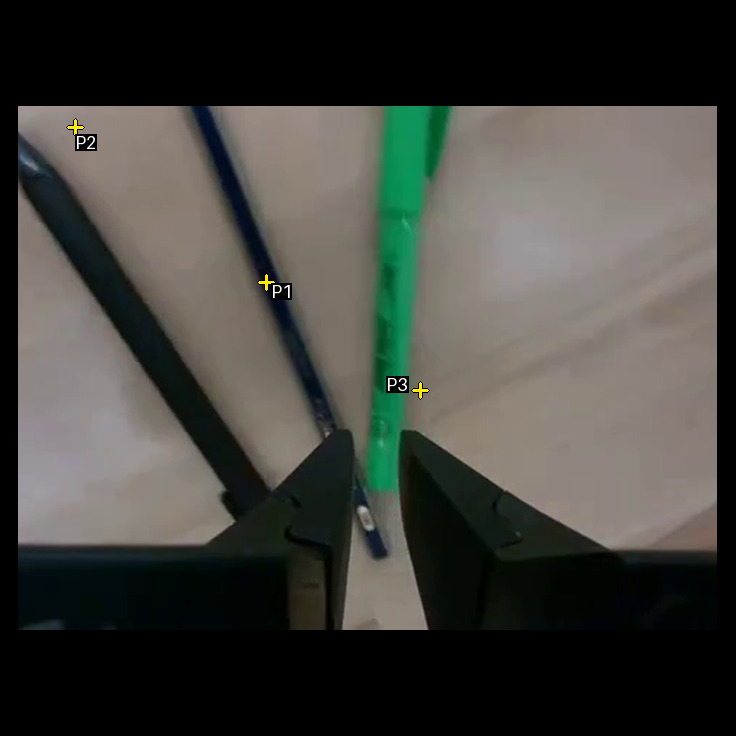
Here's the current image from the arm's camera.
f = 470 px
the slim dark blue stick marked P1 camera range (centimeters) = 12.2
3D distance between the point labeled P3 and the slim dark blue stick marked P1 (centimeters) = 5.2
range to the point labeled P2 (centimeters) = 10.9
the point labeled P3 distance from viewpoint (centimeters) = 13.6
